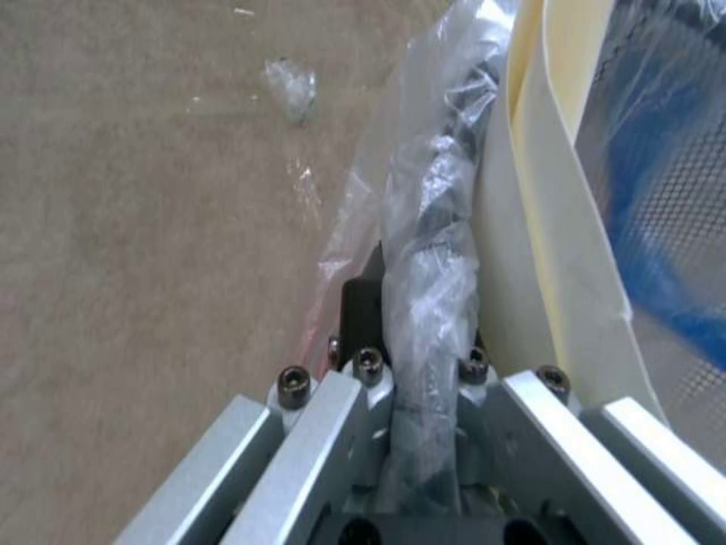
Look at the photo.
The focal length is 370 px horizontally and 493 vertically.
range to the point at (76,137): 52 centimeters
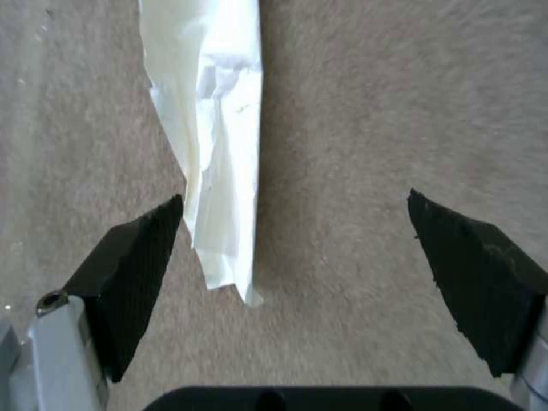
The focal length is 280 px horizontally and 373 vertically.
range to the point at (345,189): 21 centimeters
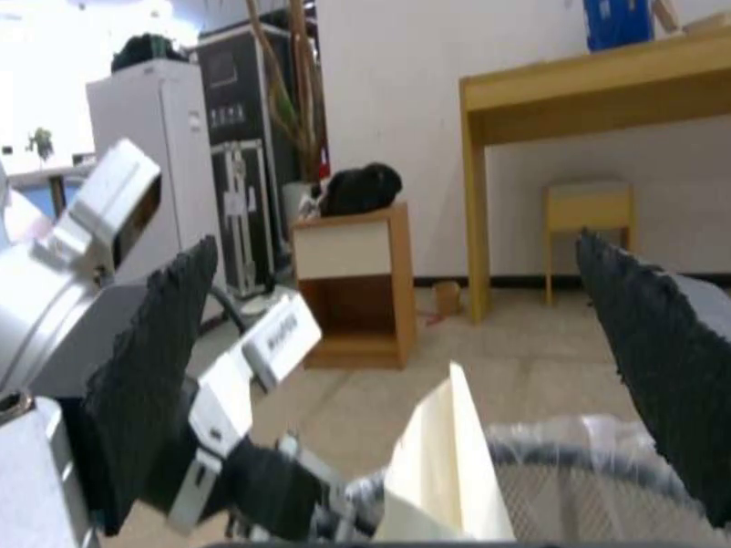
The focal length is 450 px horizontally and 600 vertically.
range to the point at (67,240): 21 centimeters
